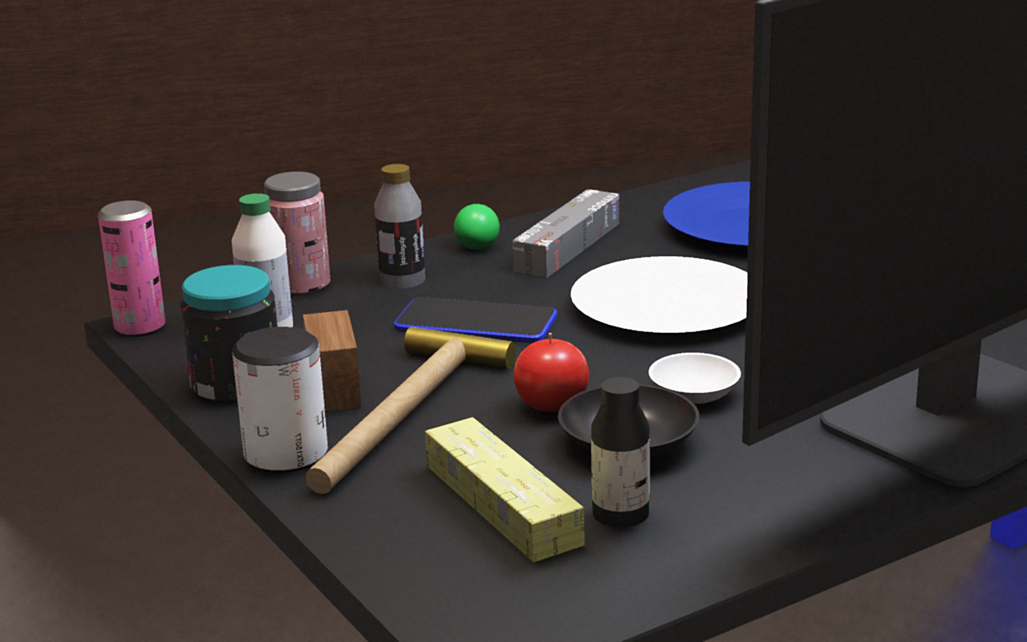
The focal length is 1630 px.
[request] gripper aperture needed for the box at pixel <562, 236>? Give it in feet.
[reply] 0.2
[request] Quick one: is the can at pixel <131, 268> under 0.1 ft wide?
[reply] no
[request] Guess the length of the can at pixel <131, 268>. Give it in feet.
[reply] 0.5
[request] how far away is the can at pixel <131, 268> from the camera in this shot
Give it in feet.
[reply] 5.4
